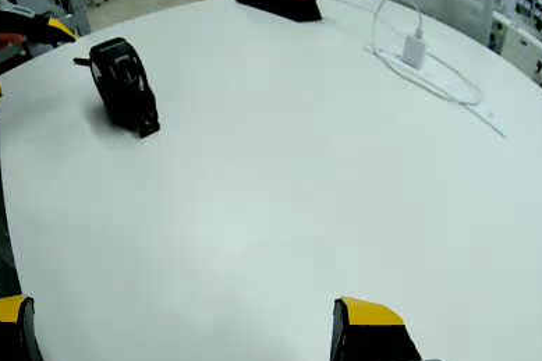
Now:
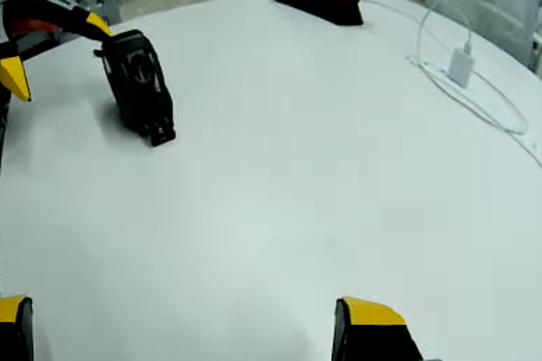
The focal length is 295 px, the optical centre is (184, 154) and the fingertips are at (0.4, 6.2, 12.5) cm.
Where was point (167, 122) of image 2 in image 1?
[153, 116]
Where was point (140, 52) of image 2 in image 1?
[126, 56]
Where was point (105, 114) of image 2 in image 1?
[93, 114]
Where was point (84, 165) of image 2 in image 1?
[81, 158]
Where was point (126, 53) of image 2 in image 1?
[114, 58]
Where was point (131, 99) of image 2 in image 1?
[117, 98]
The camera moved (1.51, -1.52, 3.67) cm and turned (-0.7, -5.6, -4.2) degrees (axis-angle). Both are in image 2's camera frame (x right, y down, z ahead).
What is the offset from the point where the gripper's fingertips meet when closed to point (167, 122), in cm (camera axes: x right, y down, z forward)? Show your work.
Match in image 1: (153, 116)
Lens distortion: too large to triangulate
Estimated depth ≈ 26.7 cm
Right of the camera = (x − centre x) × depth / focal length = (167 − 184) × 26.7 / 295 = -1.5 cm
Down from the camera = (y − centre y) × depth / focal length = (122 − 154) × 26.7 / 295 = -2.9 cm
From the fingertips = (right, down, depth) − fingertips = (-1.5, -2.9, 26.7) − (0.4, 6.2, 12.5) = (-1.9, -9.1, 14.2) cm
Between the fingers? no
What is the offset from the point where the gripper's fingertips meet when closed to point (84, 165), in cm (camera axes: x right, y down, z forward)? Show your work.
Match in image 1: (81, 158)
Lens distortion: small
Without the rotation = (81, 158) rotated by (0.7, 5.6, 4.2) degrees = (112, 148)
Shift in x = 112 − 84 = 28 px
Pixels from centre = 112 − 184 = -72 px
Depth = (focal length × move right − pixels from centre × move ahead) / shift = (295 × 1.51 − (-72) × 3.67) / 28 = (445.45 − (-264.24)) / 28 = 709.69 / 28 = 25.3 cm
Right of the camera ≈ -8.9 cm
Down from the camera ≈ 1.0 cm
From the fingertips = (right, down, depth) − fingertips = (-8.9, 1.0, 25.3) − (0.4, 6.2, 12.5) = (-9.3, -5.2, 12.8) cm
Between the fingers? no
